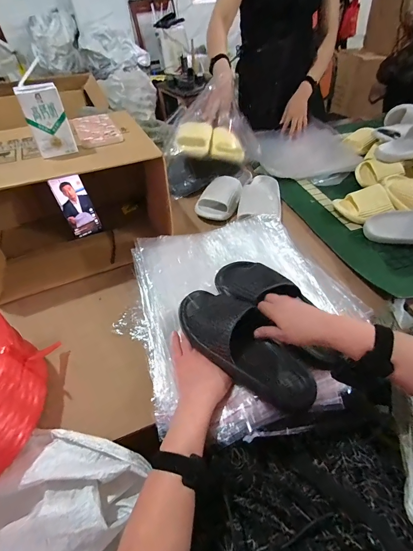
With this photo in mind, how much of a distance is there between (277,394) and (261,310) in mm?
134

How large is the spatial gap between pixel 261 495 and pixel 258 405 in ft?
0.496

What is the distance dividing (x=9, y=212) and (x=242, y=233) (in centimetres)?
62.1

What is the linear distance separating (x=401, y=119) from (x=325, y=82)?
1360mm

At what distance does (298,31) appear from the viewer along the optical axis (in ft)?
3.566

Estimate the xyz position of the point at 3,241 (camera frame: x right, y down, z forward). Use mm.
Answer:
(-533, -89, 768)

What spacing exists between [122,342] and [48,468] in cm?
21.8

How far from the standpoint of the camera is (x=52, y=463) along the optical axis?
0.401 m

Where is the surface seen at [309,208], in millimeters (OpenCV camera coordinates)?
(309, -198, 848)

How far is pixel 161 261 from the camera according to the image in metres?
0.617

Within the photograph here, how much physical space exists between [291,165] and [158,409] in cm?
86.2

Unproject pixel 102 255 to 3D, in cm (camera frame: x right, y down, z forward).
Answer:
(-26.9, -5.2, 74.8)

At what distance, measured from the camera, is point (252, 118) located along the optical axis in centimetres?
129.0

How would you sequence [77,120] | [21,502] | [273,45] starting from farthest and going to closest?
[273,45] > [77,120] > [21,502]

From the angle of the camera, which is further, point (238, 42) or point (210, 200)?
point (238, 42)

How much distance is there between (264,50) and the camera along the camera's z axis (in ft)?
3.764

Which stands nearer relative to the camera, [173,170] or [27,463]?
[27,463]

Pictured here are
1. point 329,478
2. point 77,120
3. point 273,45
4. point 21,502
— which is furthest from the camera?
point 273,45

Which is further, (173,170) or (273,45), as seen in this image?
(273,45)

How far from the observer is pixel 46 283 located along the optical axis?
2.238 ft

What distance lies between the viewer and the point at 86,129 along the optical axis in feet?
2.074

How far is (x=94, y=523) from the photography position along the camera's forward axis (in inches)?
14.64

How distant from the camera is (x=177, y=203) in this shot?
0.878m
